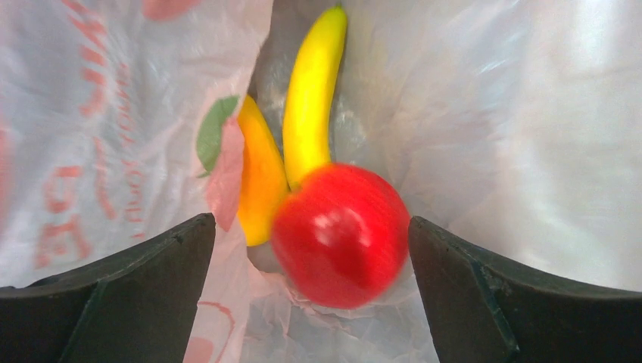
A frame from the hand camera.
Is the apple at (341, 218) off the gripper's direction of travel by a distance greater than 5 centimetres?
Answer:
no
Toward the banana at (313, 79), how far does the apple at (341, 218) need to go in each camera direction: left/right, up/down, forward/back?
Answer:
1.5 centimetres left; 7.9 centimetres up; 2.8 centimetres forward
